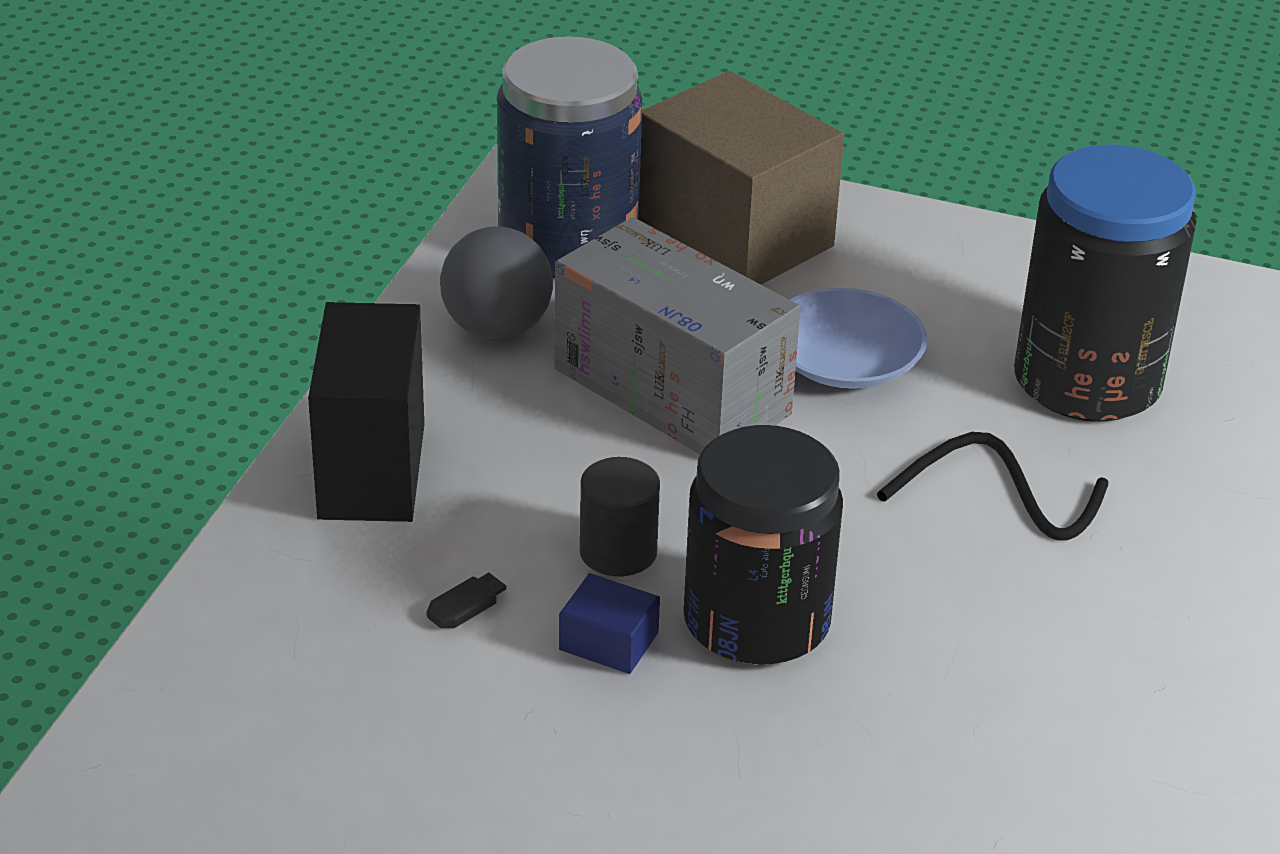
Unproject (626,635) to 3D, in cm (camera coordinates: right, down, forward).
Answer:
(-0.7, 10.4, 119.9)

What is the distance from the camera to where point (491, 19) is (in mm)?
3503

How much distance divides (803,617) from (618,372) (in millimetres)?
230

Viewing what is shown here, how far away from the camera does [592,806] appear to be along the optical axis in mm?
1144

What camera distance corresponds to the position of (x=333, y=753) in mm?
1166

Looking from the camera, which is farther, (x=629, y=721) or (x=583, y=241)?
(x=583, y=241)

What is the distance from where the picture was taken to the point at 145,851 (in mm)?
1115

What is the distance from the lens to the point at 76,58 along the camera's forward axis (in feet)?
11.101

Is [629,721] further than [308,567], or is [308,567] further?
[308,567]

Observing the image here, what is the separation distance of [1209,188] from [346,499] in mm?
2140

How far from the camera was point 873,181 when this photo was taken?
318.7cm

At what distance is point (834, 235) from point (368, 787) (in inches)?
20.92

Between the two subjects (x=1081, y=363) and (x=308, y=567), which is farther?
(x=1081, y=363)

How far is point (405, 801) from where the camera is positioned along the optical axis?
1143 mm

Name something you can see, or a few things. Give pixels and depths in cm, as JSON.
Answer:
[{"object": "ball", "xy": [496, 282], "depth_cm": 138.9}]

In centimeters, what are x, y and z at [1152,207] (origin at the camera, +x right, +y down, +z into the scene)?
(27.8, -11.9, 131.0)

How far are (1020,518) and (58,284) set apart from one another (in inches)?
74.39

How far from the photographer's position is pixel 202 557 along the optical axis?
1.275 meters
